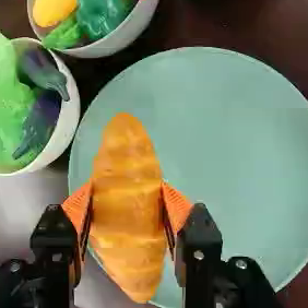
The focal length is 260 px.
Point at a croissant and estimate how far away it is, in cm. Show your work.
Location: (127, 209)
Endpoints: (126, 114), (129, 297)
Size in pixels = sqrt((129 - 126)^2 + (297 - 114)^2) = 183 px
Actual size: about 13.1 cm
Depth = focal length * actual size / size in pixels = 260 * 13.1 / 183 = 18.6 cm
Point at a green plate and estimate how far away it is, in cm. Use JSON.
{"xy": [236, 165], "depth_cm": 24.1}
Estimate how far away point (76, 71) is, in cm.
34.6
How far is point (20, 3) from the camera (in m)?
0.41
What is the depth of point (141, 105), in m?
0.29
